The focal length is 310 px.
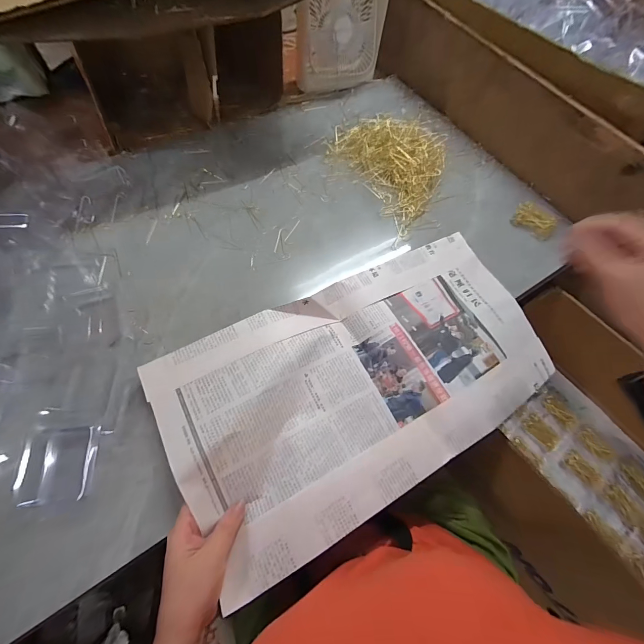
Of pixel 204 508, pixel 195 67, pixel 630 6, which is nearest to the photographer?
pixel 204 508

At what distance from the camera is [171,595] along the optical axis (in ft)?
0.923

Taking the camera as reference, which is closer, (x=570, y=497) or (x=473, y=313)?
(x=473, y=313)

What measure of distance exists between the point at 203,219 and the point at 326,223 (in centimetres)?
20.7

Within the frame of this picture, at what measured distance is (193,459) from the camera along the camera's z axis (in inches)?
12.93

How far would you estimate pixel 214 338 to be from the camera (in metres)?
0.405

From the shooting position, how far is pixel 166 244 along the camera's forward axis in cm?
50.0

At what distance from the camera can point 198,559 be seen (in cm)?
29.0

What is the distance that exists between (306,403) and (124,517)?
0.228m

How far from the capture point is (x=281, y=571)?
31.1 cm

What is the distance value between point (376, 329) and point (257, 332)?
16.5 centimetres

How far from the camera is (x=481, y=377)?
0.436 meters

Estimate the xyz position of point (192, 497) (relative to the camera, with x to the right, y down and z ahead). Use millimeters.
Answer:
(-133, 179, 321)

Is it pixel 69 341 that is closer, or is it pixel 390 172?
pixel 69 341

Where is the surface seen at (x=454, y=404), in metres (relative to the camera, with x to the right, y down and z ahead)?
(0.174, 0.108, 0.412)

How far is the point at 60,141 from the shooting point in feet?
1.832

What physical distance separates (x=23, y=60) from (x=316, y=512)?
2.967ft

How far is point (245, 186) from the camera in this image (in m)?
0.564

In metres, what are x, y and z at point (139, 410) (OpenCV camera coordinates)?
(-0.224, 0.108, 0.386)

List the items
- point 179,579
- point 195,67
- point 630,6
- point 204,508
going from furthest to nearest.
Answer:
point 630,6 → point 195,67 → point 204,508 → point 179,579

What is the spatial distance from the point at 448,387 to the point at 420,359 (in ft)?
0.170

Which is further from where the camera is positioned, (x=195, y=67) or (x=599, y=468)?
(x=599, y=468)

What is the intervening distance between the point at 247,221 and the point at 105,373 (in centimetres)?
30.9
